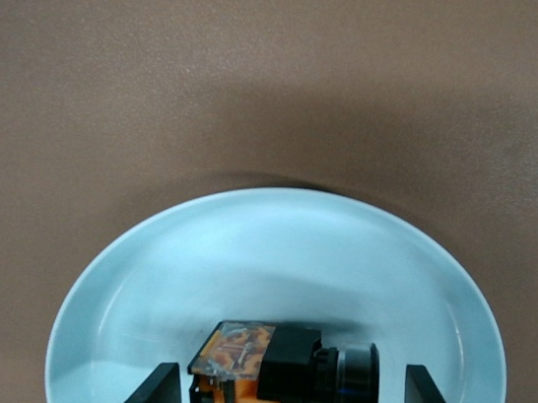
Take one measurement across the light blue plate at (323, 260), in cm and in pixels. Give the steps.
Actual size ≈ 17.1 cm
Edges: (52, 330), (498, 330)
Size in the image = 498 - 52 = 446 px
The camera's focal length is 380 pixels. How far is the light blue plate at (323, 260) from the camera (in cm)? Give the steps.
Distance = focal length · actual size / size in the image = 380 · 17.1 / 446 = 14.6 cm
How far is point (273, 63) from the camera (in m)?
0.136
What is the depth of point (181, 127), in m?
0.141
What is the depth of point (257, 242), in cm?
15.1
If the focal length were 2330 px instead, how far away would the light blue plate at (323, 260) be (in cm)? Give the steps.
Distance = focal length · actual size / size in the image = 2330 · 17.1 / 446 = 89.3 cm
